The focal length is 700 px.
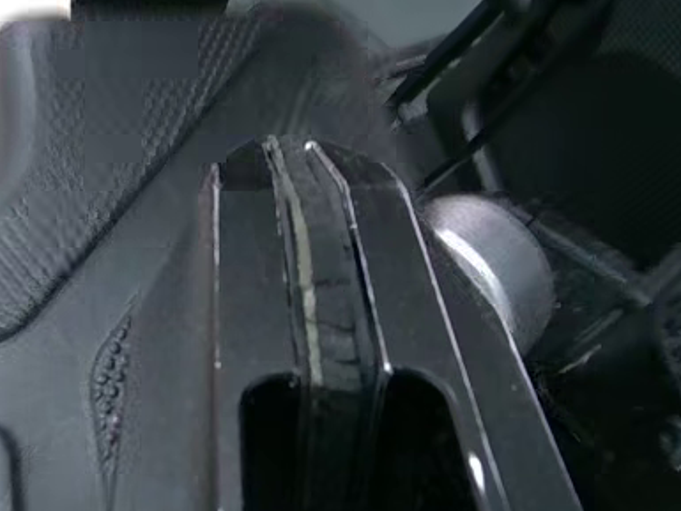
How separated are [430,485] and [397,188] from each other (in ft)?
0.101

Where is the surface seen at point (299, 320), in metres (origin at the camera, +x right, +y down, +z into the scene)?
(-0.004, 0.006, 0.061)

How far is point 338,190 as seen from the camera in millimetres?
74

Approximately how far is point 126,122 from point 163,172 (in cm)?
1.2

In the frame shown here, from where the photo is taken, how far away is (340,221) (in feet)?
0.227

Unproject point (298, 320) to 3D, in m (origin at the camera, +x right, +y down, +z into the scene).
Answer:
(-0.004, 0.006, 0.061)

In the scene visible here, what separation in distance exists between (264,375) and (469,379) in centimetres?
1.7

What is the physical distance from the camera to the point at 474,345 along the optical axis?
63 mm

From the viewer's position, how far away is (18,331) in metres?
0.079

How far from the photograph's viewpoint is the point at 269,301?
0.203 feet

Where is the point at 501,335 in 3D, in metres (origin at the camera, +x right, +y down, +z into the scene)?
(0.014, 0.007, 0.066)

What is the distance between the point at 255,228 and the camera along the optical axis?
68mm

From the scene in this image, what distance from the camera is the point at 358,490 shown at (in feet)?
0.209

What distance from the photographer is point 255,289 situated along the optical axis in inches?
2.47

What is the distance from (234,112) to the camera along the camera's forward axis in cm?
11.1

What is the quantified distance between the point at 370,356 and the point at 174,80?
0.071 m
